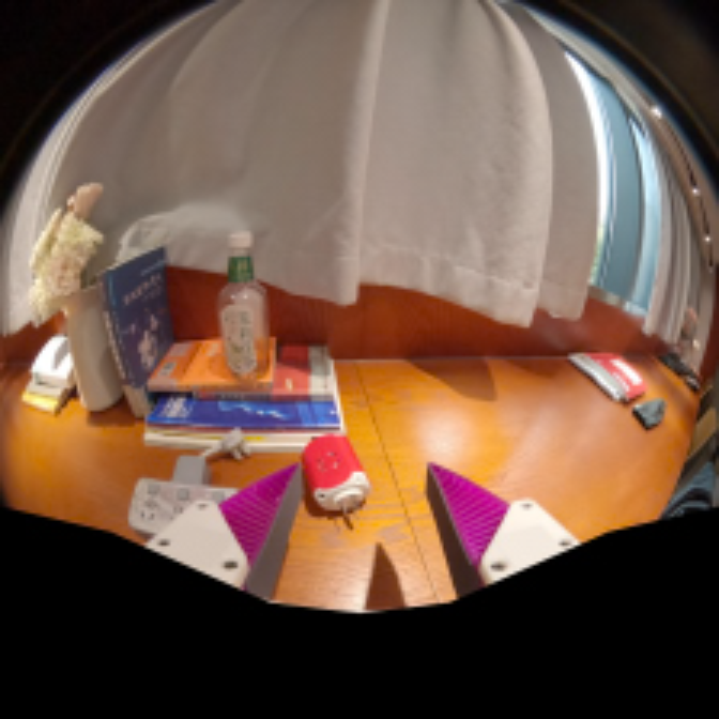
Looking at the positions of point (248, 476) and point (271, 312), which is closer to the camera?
point (248, 476)

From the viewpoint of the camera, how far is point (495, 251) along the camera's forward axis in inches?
14.37

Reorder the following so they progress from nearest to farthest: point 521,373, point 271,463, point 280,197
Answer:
1. point 271,463
2. point 280,197
3. point 521,373

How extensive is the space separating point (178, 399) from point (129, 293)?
0.177 metres

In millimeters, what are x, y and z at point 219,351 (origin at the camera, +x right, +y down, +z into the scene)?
(-239, -12, 437)

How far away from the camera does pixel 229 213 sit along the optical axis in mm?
391

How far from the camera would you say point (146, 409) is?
337 millimetres

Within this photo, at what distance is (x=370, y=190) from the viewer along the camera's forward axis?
0.404m

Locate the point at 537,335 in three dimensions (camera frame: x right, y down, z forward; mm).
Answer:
(469, -61, 635)

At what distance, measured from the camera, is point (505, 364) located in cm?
60.8

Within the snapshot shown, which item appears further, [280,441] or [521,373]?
[521,373]

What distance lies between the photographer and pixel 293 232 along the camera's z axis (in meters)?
0.353

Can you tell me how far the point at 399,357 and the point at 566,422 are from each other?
378 millimetres

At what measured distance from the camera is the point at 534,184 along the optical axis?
28.2 centimetres

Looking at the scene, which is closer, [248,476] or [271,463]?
[248,476]

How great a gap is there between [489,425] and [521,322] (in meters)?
0.174

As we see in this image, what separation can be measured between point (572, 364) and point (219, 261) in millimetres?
913

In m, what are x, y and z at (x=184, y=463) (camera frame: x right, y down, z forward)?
(-0.202, 0.121, 0.260)

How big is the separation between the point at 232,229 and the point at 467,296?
398 mm

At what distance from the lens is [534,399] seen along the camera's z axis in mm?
489

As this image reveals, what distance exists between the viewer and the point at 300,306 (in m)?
0.489

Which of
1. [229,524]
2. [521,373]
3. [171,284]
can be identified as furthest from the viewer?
[521,373]

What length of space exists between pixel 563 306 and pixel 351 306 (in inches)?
17.39
